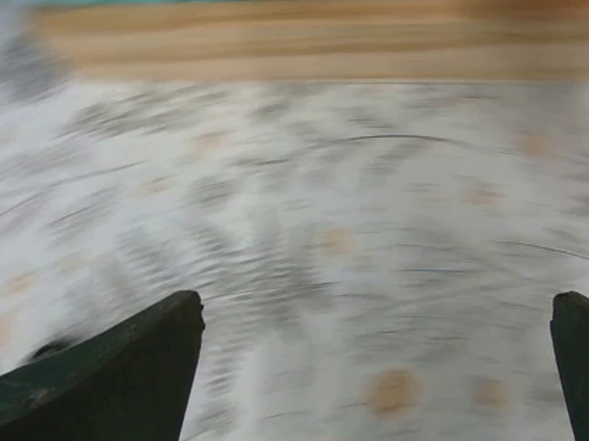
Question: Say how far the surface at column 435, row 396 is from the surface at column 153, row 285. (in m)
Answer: 0.155

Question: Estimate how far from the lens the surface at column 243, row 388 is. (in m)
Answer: 0.294

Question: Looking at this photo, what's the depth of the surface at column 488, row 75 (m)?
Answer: 0.319

